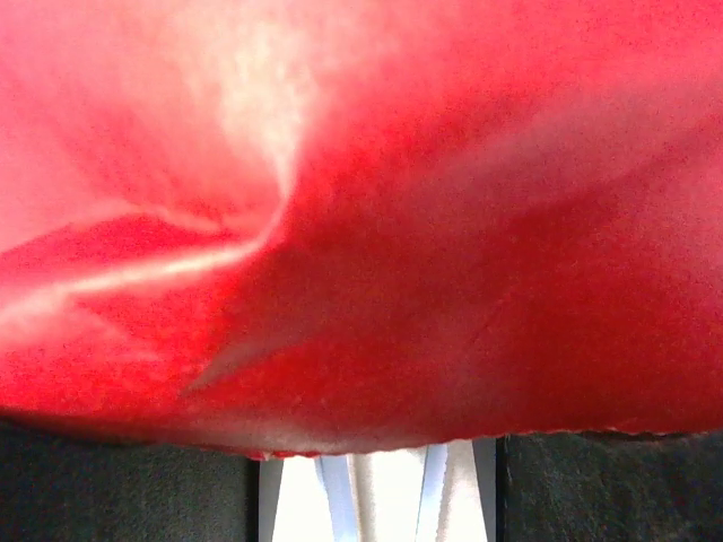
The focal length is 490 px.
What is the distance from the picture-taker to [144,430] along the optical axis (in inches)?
1.97

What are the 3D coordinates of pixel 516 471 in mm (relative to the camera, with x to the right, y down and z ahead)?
(28, 36, 85)

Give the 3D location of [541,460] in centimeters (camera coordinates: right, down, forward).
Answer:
(2.7, 2.9, 7.2)

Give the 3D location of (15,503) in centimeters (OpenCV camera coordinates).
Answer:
(-2.9, 1.9, 4.1)

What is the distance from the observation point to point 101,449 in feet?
0.157

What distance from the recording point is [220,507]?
0.078 m

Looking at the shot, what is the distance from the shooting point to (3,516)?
0.040 meters

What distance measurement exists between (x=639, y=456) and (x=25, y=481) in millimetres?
55

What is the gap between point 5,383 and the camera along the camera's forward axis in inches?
1.68

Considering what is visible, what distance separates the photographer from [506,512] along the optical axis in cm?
9.3

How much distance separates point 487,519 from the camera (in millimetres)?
110

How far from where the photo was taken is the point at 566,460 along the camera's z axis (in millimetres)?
62

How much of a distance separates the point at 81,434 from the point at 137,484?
0.012m

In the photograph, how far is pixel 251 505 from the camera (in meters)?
0.096
